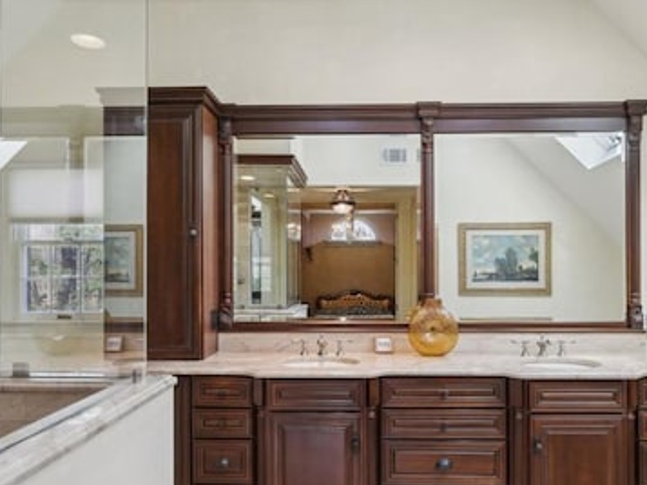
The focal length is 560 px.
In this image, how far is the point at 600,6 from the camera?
327cm

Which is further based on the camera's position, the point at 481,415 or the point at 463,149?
the point at 463,149

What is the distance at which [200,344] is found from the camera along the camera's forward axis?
2949mm

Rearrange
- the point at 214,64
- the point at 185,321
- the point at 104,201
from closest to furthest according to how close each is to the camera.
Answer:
1. the point at 104,201
2. the point at 185,321
3. the point at 214,64

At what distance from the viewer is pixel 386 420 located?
2.64 m

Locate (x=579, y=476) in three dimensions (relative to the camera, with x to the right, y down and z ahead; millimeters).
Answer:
(1213, 1114, 2539)

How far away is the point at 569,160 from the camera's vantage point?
10.7 ft

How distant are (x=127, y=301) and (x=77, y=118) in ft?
3.29

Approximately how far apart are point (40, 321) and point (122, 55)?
124 centimetres

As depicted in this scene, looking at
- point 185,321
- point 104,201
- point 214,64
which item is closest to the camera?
point 104,201

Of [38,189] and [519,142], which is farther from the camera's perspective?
[519,142]

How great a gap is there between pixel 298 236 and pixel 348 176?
468mm

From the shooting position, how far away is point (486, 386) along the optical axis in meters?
2.63

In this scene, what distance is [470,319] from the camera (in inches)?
127

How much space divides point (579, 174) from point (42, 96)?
2.90m

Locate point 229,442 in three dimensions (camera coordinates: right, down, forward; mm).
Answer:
(-458, 987, 2710)

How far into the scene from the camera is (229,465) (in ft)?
8.87

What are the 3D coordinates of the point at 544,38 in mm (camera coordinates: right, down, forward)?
(1324, -1208, 3339)

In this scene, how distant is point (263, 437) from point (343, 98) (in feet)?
6.50

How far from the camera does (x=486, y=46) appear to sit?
336 cm

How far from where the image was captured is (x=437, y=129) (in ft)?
10.8

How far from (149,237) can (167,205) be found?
7.8 inches
